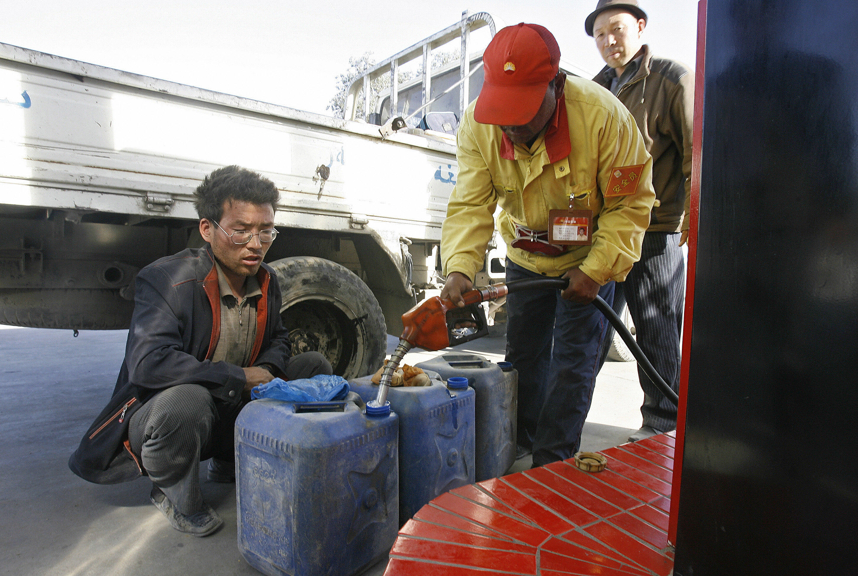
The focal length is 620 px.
I need the width of the worn sneaker at <185, 520>. I need it in meters.
roughly 0.10 meters
In this picture, how far from the camera is the worn sneaker at <185, 520> in meters?
roughly 1.74 meters
Before I do anything, I need to know how wide the grey trousers at <193, 433> is. I need it in meters.
roughly 0.33 meters
